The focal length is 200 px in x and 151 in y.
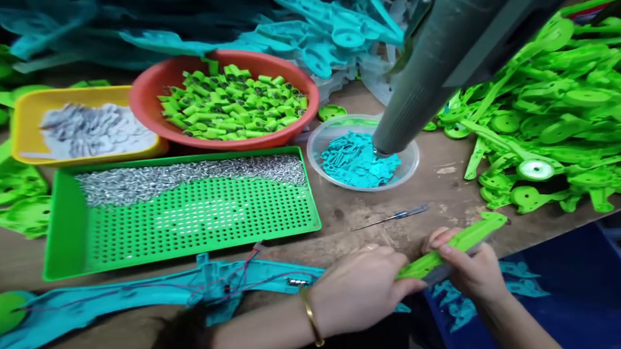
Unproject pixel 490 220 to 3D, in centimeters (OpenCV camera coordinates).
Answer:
(18.7, 6.3, 16.7)

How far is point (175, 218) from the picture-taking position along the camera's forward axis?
11.14 inches

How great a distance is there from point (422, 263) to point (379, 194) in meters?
0.133

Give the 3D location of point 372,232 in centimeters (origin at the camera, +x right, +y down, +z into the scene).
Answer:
(8.3, 10.4, 25.6)

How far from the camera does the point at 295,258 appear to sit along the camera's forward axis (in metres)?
0.253

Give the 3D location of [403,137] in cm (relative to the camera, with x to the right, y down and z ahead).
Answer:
(7.3, -3.9, 15.1)

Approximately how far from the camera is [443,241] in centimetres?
18.4

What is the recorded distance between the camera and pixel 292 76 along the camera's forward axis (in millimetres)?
311

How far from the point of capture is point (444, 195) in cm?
27.5

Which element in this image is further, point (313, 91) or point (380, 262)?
point (313, 91)

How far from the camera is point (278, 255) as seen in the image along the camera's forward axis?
0.846 feet

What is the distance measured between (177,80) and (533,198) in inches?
21.74

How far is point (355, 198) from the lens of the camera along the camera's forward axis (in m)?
0.283

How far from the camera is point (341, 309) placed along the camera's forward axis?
134 mm

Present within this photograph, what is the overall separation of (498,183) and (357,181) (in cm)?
23.4

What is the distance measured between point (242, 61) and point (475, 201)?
43.0 centimetres

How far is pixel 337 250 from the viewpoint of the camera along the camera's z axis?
251 mm

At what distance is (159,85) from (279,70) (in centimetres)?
14.1

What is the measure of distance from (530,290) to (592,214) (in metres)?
0.619
